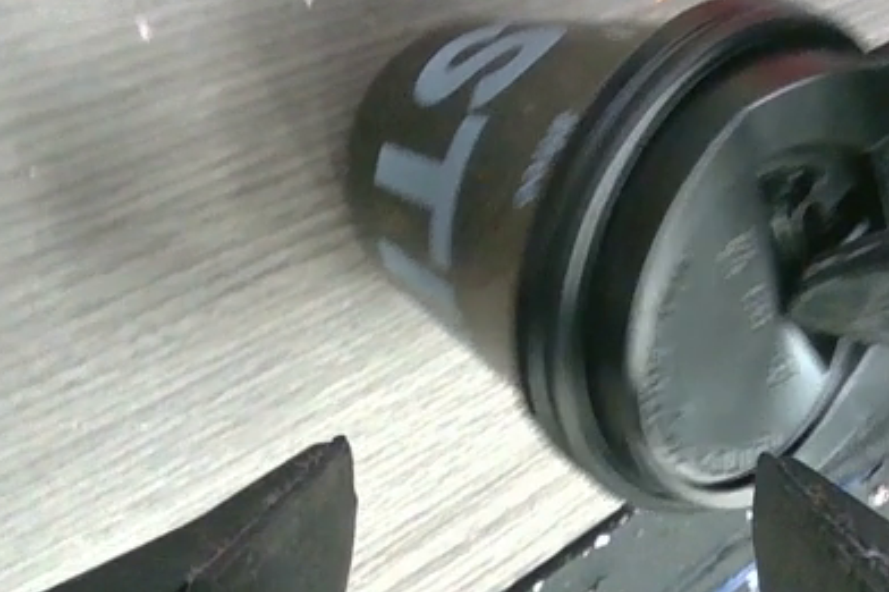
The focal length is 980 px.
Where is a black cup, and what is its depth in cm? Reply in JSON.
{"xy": [611, 175], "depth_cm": 13.7}
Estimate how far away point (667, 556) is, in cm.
34.2
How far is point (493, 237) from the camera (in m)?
0.15
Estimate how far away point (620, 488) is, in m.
0.16
